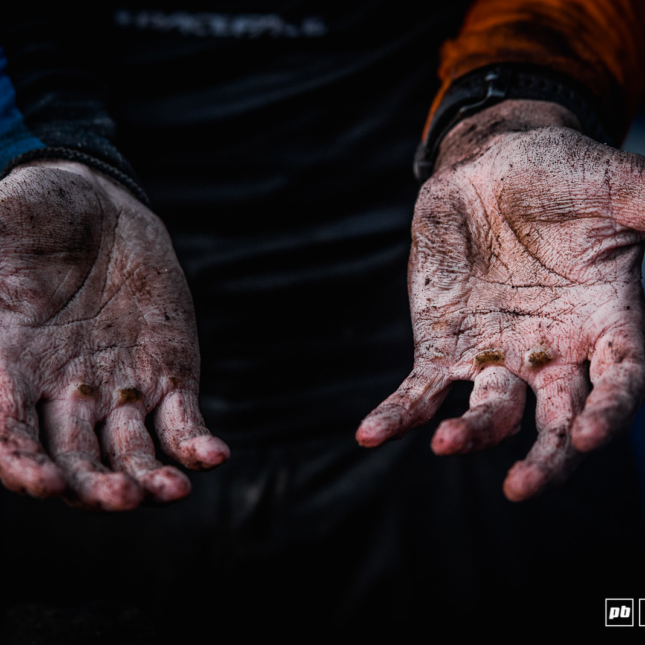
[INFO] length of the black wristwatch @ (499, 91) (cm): 6.3
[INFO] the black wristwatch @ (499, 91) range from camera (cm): 27.5
